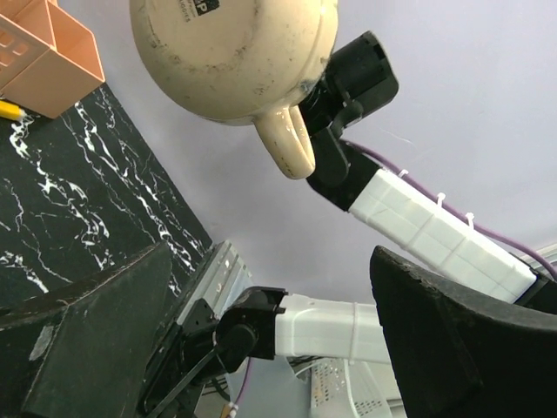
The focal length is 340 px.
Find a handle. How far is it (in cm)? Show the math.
Location: (281, 126)
Edges: (274, 110), (300, 178)
Apparent size = √((300 - 274)² + (178 - 110)²) = 73 px
Actual size ≈ 4.0 cm
Distance = focal length × actual size / apparent size = 340 × 4.0 / 73 = 18.6 cm
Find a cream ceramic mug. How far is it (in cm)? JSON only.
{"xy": [237, 61], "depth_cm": 14.2}
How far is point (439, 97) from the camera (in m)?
0.55
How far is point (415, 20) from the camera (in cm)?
51.5
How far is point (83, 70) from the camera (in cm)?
38.0
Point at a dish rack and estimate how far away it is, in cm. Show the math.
Location: (345, 389)
Edges: (312, 388), (379, 388)
Apparent size = 379 - 312 = 67 px
Actual size ≈ 13.7 cm
Distance = focal length × actual size / apparent size = 340 × 13.7 / 67 = 69.5 cm
